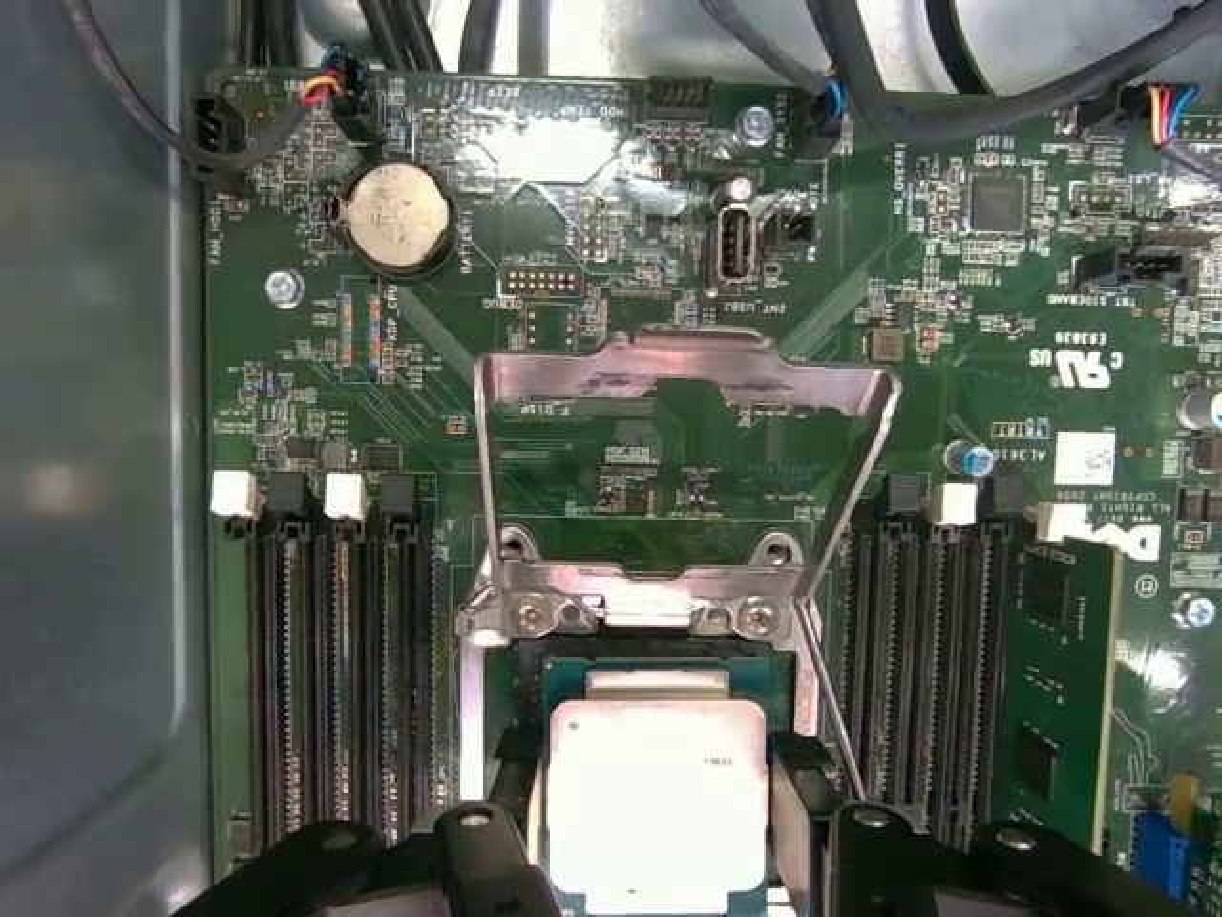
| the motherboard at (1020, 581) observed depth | 15.4 centimeters |
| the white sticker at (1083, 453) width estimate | 1.3 centimeters |
